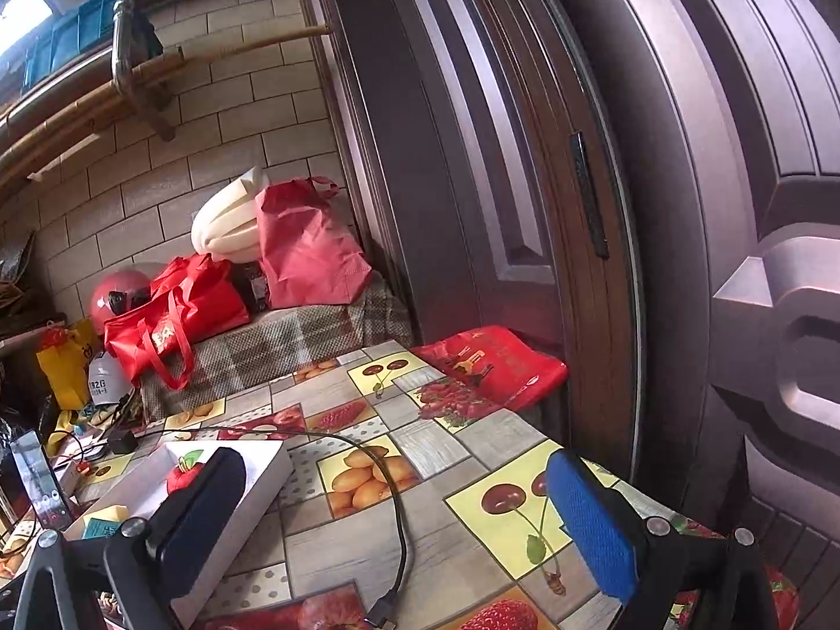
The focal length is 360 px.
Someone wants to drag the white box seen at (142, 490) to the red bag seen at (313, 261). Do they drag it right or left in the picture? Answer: right
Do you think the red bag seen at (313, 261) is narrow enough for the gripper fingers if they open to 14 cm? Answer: no
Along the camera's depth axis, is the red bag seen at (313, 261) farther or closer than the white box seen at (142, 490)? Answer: farther
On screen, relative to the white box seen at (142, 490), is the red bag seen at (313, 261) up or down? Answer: up
